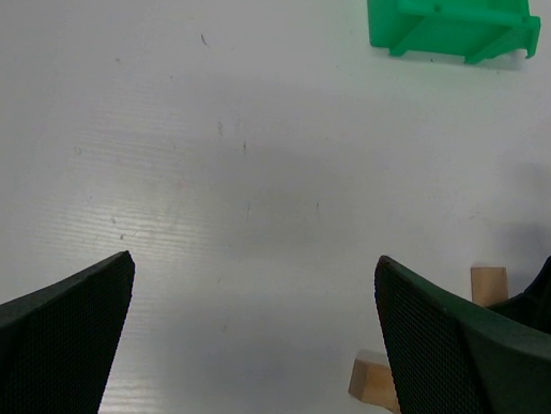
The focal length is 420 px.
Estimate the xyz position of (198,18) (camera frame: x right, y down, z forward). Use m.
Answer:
(-0.073, -0.178, 0.394)

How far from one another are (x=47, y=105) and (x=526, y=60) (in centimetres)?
49.6

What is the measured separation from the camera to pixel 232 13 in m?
0.402

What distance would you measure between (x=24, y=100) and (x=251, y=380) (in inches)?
12.06

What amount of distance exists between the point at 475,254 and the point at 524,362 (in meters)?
0.394

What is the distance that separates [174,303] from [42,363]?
265 millimetres

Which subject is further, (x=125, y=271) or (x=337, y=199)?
(x=337, y=199)

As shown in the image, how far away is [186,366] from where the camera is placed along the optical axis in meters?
0.344

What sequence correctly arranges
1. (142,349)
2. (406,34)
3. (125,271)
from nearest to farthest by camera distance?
(125,271), (142,349), (406,34)

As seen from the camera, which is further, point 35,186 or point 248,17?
point 248,17

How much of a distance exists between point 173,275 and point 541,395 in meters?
0.322

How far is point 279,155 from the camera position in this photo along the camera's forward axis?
0.390 m

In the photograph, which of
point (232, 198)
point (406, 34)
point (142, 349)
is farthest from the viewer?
point (406, 34)

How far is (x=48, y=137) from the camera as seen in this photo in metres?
0.348

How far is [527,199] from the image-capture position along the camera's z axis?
17.44 inches

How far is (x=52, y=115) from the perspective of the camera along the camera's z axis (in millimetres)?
352

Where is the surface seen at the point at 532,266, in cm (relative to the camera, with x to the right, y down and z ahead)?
(26.4, 6.2, 43.1)

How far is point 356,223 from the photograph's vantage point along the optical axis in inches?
15.61

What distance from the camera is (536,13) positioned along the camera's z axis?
48.2 centimetres

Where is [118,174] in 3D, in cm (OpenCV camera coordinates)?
(-13.5, -2.7, 35.6)

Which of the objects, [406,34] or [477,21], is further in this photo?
[406,34]

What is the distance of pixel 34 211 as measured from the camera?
0.337 metres

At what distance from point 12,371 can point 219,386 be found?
0.292m
